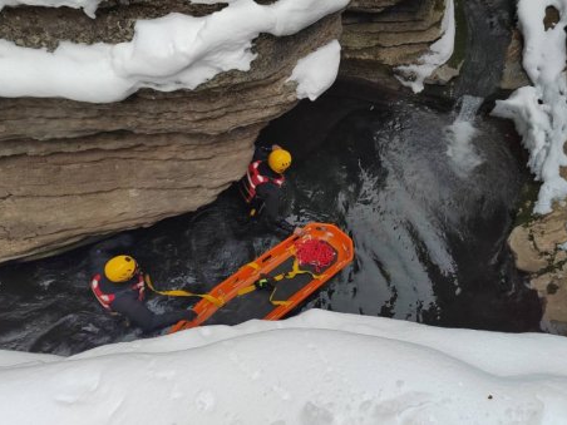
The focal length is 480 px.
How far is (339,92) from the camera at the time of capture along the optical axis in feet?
24.0

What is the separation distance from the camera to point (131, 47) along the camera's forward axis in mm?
3928

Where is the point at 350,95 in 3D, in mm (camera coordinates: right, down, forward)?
(1032, -1791, 7369)

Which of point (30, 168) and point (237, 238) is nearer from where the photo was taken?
point (30, 168)

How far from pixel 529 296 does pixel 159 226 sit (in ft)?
14.9

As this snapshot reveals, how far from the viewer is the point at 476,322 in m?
5.65

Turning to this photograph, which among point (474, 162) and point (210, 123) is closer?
point (210, 123)

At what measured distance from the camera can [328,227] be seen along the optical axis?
5862 mm

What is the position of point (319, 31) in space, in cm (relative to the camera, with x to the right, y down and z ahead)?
(37, -185, 492)

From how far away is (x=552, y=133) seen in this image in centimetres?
649

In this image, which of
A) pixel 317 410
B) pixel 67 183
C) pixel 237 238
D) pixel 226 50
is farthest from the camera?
pixel 237 238

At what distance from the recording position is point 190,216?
604 cm

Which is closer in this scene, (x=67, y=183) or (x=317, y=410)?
(x=317, y=410)

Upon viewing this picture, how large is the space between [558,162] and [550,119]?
76 centimetres

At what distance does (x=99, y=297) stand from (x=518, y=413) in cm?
393

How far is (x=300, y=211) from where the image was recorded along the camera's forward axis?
6.37 meters

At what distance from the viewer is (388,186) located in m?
6.62

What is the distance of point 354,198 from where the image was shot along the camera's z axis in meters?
6.50

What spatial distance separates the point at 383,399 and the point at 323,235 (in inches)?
113

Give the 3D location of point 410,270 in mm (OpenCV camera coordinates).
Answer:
(1600, 725, 6014)

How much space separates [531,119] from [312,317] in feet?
15.3

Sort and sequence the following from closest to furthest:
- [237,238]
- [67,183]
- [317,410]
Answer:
[317,410] → [67,183] → [237,238]

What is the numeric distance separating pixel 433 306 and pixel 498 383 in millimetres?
2604
